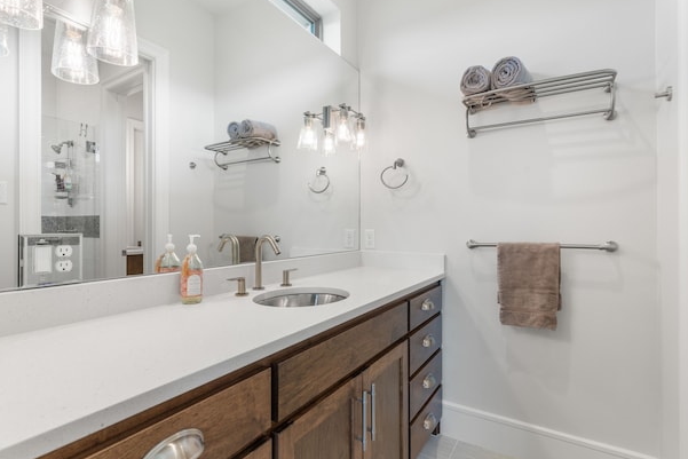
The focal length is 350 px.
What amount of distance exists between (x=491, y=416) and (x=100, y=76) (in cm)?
218

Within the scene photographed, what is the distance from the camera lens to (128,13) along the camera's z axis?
3.32 feet

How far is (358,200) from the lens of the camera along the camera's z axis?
87.2 inches

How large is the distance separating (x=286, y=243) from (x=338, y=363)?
88 centimetres

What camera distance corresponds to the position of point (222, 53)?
142cm

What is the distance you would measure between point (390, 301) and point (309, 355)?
20.3 inches

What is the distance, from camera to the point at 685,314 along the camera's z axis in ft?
3.91

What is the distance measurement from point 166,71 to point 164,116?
6.2 inches

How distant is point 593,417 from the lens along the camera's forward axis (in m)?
1.59

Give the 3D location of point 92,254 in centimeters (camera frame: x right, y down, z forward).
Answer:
(-74, 7, 100)

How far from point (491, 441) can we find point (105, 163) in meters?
2.08

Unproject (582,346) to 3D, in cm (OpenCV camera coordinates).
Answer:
(108, 53, 161)

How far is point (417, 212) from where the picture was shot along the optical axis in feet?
6.59

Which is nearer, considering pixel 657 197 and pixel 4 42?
pixel 4 42

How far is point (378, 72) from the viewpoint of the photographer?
2142mm

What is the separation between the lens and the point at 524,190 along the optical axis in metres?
1.72

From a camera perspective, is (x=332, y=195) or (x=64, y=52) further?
(x=332, y=195)

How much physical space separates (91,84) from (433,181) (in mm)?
1570

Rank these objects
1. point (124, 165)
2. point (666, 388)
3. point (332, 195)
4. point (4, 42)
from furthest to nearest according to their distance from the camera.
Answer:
point (332, 195) > point (666, 388) > point (124, 165) > point (4, 42)

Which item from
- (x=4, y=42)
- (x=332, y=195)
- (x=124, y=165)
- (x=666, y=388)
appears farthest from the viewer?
(x=332, y=195)

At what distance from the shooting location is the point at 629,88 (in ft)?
4.91

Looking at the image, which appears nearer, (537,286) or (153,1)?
(153,1)

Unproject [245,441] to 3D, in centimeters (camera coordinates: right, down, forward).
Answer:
(-20, 44, 72)
